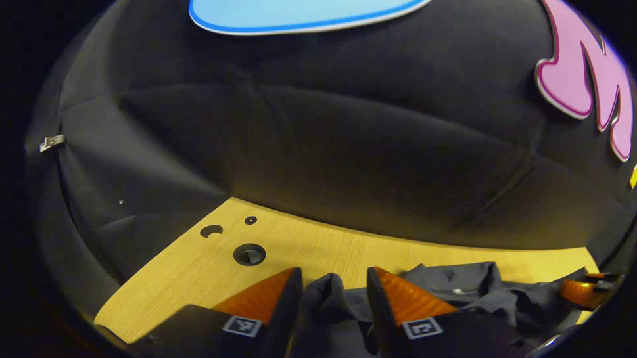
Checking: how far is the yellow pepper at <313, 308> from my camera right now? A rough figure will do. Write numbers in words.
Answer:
Not visible
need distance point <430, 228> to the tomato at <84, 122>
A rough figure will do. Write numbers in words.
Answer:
Not found
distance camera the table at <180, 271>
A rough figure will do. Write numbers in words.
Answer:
Twenty-five centimetres
